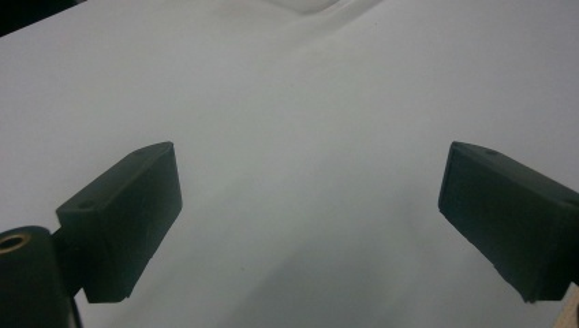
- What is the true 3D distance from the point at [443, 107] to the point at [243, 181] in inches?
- 5 inches
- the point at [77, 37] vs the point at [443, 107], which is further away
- the point at [77, 37]
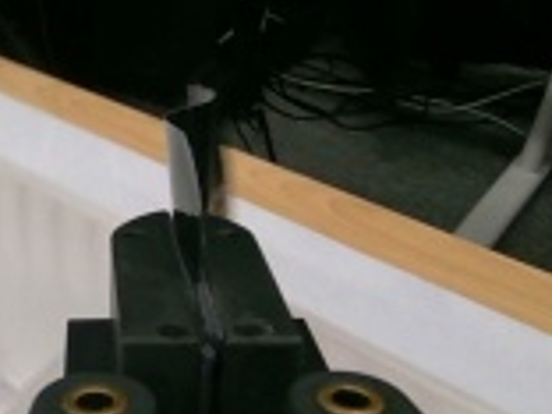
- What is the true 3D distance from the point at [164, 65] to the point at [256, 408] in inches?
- 64 inches
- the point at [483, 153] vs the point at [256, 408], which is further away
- the point at [483, 153]
